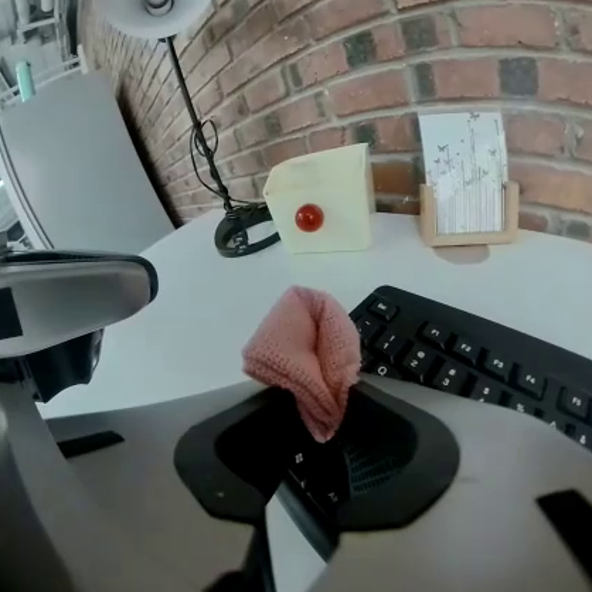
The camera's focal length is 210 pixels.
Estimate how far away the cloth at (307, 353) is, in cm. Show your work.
Actual size ≈ 5.1 cm
Edge pixels: (267, 314), (349, 393)
Apparent size = √((349 − 267)² + (393 − 314)²) = 114 px
Depth = focal length × actual size ÷ apparent size = 210 × 5.1 ÷ 114 = 9.4 cm
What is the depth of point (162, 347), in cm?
19.1
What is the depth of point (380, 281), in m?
0.196
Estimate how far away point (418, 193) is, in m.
0.276
